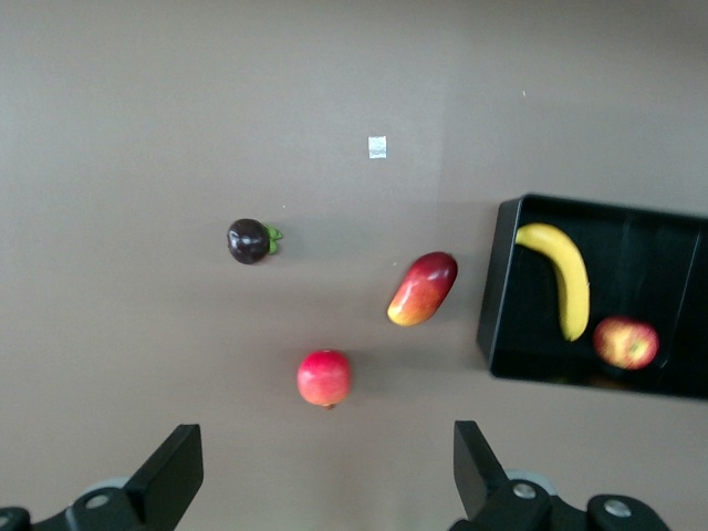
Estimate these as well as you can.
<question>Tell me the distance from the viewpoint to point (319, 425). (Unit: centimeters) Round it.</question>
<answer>around 67 centimeters</answer>
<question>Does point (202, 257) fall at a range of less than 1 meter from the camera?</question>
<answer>yes</answer>
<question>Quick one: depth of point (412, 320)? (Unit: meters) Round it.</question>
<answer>around 0.60 meters</answer>
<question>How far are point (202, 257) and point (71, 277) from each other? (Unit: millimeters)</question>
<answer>around 202 millimeters</answer>
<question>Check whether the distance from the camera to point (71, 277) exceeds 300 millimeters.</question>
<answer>yes</answer>
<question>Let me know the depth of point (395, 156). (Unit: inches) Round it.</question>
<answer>around 24 inches</answer>
